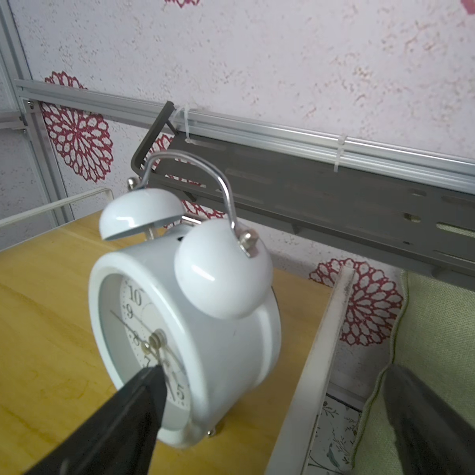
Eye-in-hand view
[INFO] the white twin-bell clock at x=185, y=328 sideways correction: 30 millimetres to the left.
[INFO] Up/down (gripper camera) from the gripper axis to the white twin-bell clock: Up.
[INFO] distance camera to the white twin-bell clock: 87 millimetres.
